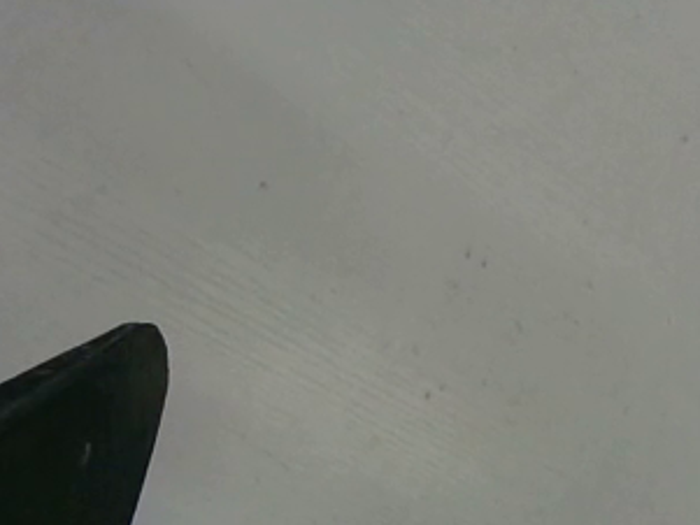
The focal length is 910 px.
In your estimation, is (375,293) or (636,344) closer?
(375,293)

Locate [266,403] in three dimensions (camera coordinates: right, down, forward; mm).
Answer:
(-29, 51, 335)

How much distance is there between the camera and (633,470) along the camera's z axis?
15.20 inches

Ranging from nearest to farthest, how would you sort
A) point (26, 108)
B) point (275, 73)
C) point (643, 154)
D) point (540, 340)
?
point (26, 108) → point (275, 73) → point (540, 340) → point (643, 154)

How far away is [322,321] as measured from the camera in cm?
34.6

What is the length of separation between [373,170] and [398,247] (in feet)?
0.10

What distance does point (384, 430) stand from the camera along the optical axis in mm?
350

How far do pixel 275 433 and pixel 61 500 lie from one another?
0.711 feet

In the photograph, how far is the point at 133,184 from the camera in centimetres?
32.9

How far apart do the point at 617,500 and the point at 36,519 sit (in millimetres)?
315

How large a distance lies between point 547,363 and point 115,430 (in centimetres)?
26.8

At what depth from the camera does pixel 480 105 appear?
38.0cm

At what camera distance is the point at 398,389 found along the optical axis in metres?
0.35

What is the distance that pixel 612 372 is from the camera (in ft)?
1.27

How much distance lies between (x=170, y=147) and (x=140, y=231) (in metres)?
0.03

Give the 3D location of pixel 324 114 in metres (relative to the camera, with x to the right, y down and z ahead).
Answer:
(-0.009, -0.057, 0.356)

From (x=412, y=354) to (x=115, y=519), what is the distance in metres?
0.23

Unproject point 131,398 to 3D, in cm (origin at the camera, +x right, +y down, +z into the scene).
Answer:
(-3.3, 2.1, 14.4)

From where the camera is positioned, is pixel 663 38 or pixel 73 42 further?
pixel 663 38

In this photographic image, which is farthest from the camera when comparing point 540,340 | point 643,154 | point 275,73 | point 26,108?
point 643,154

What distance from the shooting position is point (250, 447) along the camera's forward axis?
0.33 metres

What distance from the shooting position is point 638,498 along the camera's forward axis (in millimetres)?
385

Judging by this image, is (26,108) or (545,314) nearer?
(26,108)
